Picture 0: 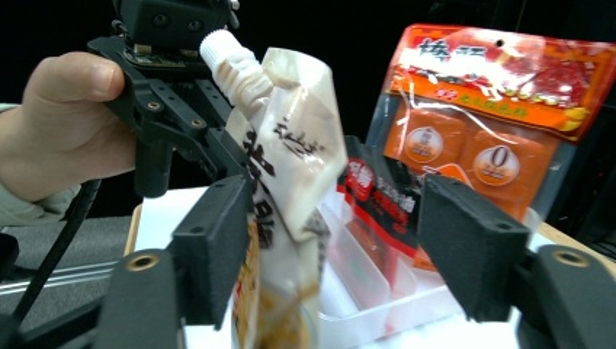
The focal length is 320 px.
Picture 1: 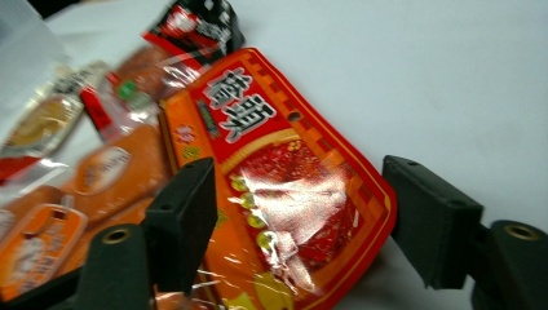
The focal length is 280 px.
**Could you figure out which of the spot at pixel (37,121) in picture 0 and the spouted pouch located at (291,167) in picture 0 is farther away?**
The spot at pixel (37,121) in picture 0

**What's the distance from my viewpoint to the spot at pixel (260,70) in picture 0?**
13.5 cm

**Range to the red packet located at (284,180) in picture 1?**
13.6 cm

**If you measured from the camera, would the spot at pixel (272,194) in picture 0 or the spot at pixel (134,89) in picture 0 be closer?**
The spot at pixel (272,194) in picture 0

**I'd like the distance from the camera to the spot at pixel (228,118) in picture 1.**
17.7 cm

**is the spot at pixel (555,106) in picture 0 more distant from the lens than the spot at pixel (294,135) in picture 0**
Yep

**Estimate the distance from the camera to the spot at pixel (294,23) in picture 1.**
24.5 cm

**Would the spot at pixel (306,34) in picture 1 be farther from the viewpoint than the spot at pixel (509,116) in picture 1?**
Yep

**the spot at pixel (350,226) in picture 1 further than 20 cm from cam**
Nope

